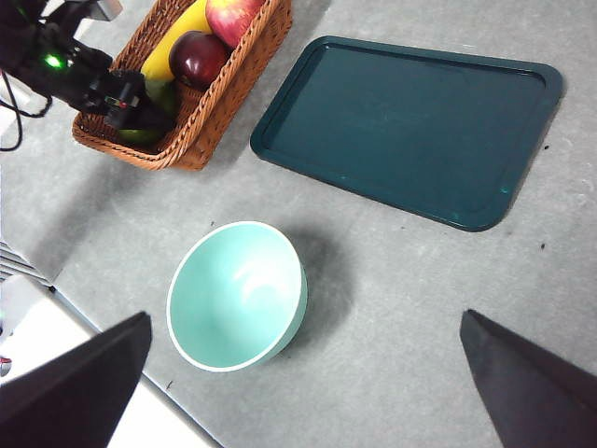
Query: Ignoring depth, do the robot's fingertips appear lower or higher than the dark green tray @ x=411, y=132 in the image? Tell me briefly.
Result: In the image, the robot's fingertips appear lower than the dark green tray @ x=411, y=132.
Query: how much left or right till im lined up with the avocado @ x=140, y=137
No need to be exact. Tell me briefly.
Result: About 191 mm left.
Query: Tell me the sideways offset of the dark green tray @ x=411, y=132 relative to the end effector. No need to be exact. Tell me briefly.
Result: For the dark green tray @ x=411, y=132: 97 mm right.
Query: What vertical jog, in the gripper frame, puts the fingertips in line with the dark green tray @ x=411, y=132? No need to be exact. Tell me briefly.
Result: I'd say 10 mm up.
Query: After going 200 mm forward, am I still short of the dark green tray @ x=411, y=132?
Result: yes
